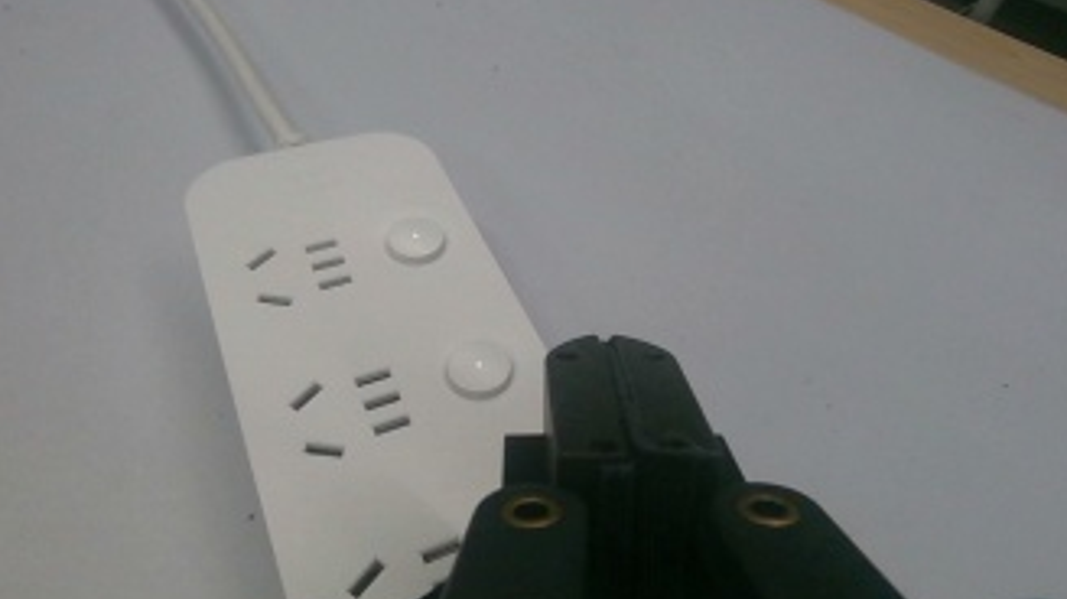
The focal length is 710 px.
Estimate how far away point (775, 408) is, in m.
0.195
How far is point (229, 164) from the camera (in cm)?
18.7
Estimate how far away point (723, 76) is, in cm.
29.4
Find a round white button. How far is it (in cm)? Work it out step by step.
Pixel: (479, 366)
Edge pixels: (447, 369), (512, 369)
Apparent span = 512 - 447 = 65 px
Actual span ~ 1.4 cm
Depth = focal length * actual span / apparent span = 710 * 1.4 / 65 = 15.3 cm
